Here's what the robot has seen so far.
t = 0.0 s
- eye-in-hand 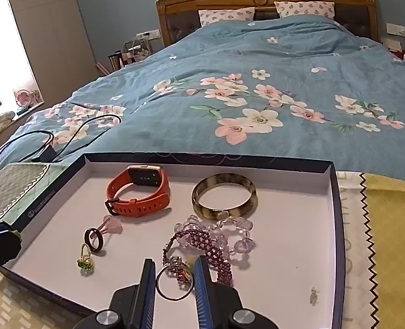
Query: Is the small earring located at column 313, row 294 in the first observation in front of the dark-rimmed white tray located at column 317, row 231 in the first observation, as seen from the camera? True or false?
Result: true
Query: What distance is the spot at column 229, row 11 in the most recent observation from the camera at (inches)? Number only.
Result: 71.4
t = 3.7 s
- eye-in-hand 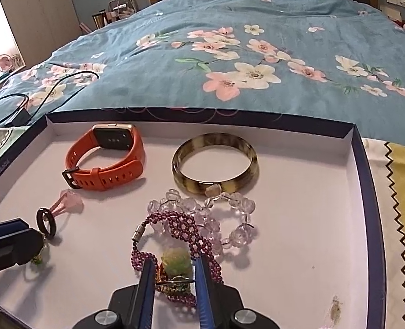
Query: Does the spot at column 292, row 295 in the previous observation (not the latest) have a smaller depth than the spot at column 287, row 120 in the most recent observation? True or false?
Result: true
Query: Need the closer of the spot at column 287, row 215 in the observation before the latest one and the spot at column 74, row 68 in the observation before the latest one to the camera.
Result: spot at column 287, row 215 in the observation before the latest one
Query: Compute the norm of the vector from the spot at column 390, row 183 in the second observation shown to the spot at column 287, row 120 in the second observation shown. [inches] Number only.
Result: 3.7
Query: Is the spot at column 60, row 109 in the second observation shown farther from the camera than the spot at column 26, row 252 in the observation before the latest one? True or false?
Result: true
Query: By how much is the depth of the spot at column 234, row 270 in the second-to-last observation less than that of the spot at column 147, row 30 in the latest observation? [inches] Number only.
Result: 25.9
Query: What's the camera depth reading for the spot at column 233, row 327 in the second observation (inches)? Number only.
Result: 2.8
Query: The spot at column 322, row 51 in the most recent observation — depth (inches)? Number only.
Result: 26.2
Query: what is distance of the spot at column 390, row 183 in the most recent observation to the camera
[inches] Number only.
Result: 6.7
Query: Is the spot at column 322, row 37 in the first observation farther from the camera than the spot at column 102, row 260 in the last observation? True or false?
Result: true
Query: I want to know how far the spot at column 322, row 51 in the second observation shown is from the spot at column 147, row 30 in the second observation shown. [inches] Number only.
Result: 22.4
